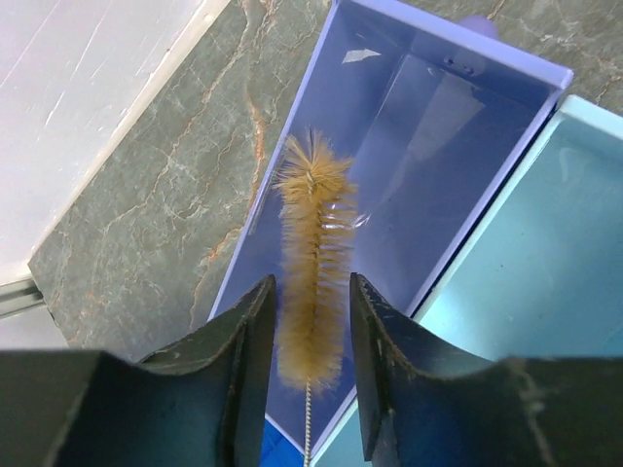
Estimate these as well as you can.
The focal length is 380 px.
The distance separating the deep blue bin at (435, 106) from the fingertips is 0.100 meters.
